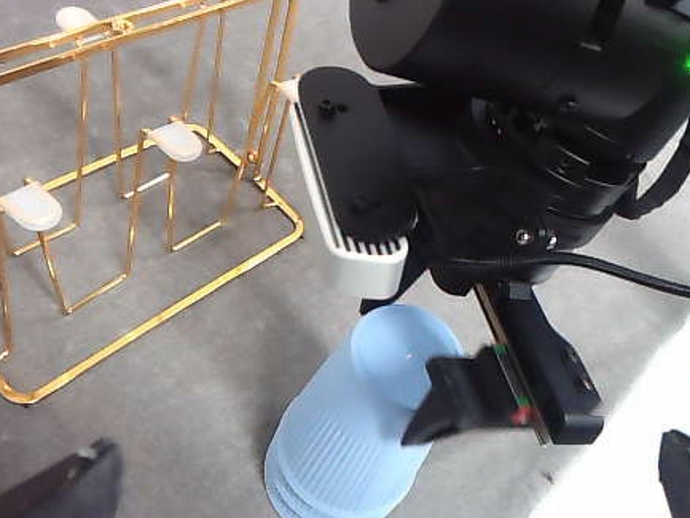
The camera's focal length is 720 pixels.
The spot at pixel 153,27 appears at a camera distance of 14.8 in.
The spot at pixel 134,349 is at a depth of 18.2 in.
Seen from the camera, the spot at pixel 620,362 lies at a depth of 22.2 in.
